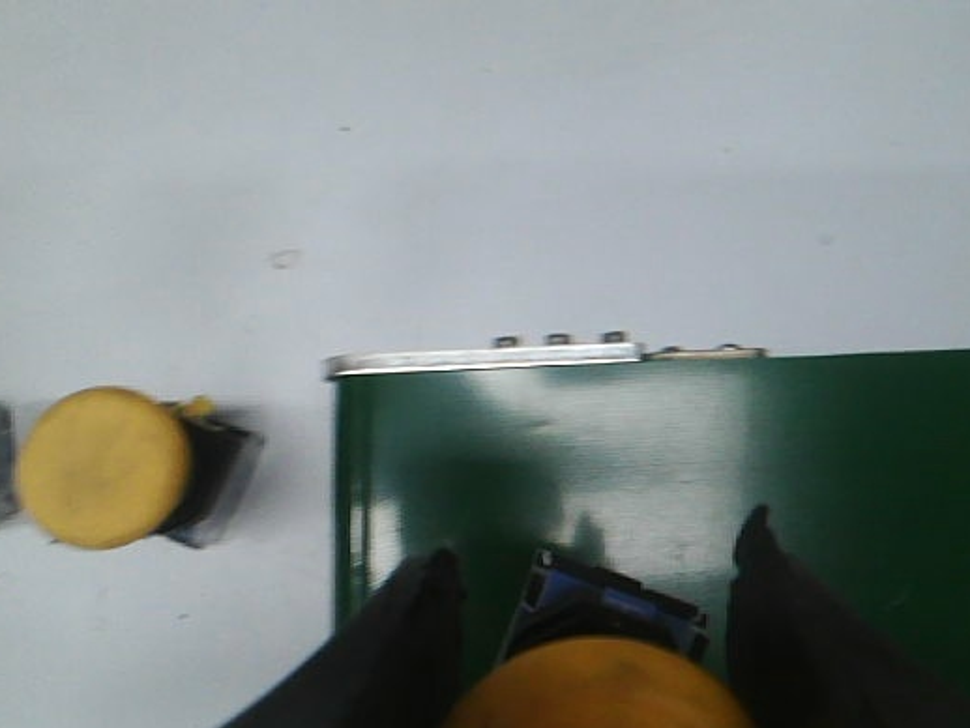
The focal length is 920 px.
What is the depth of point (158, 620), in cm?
28.5
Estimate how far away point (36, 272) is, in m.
0.29
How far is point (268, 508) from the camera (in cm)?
29.1
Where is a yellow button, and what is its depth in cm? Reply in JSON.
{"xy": [105, 459], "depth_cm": 21.8}
